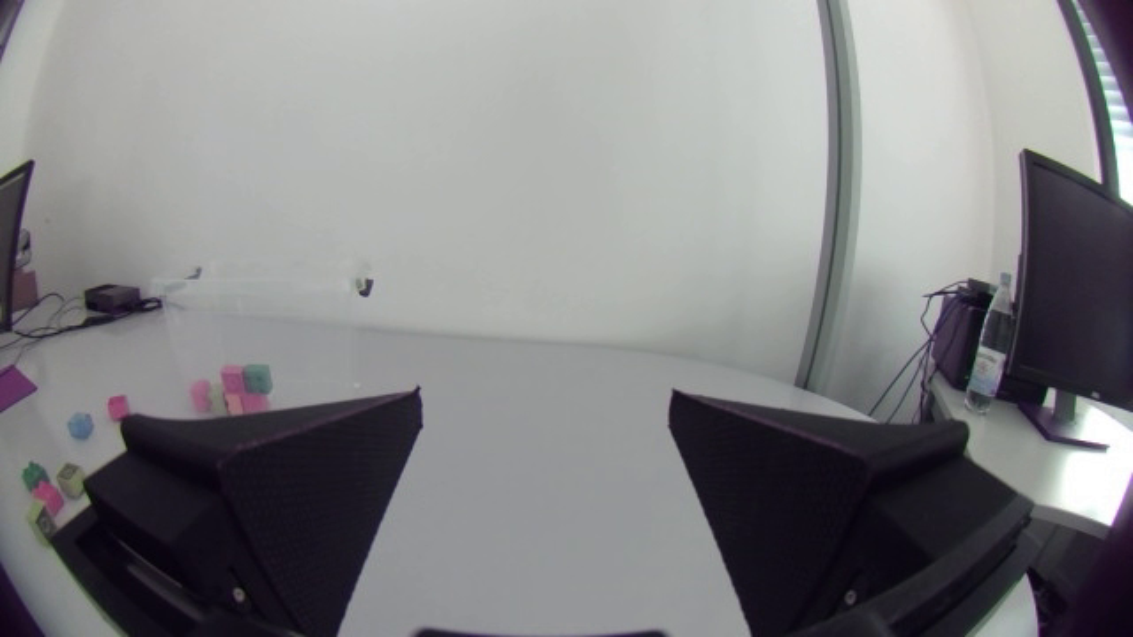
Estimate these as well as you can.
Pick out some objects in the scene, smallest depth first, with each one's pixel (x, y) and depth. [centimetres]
1. green cube: [216, 393], 35.4 cm
2. pink cube: [232, 376], 35.9 cm
3. green cube: [257, 377], 37.3 cm
4. clear plastic container: [303, 326], 37.8 cm
5. pink cube: [252, 404], 37.8 cm

